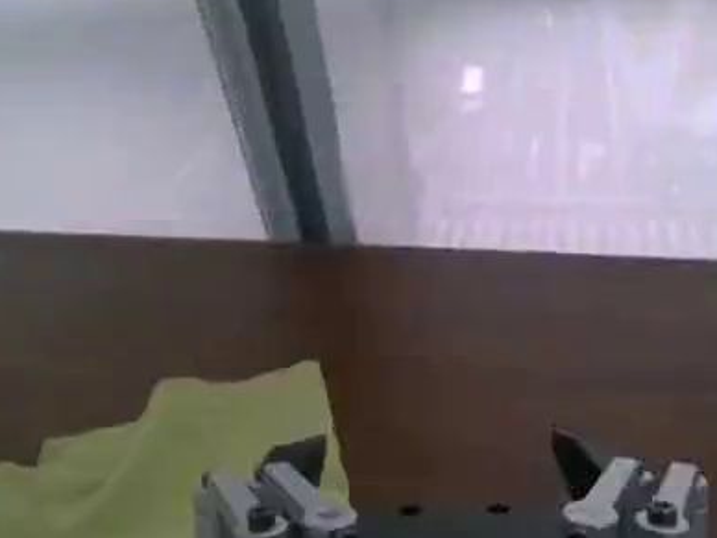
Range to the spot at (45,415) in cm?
35.3 cm
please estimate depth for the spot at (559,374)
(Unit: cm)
30.2 cm
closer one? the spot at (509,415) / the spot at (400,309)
the spot at (509,415)
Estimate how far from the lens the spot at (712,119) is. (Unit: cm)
37.7 cm
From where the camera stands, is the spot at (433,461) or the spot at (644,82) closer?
the spot at (433,461)
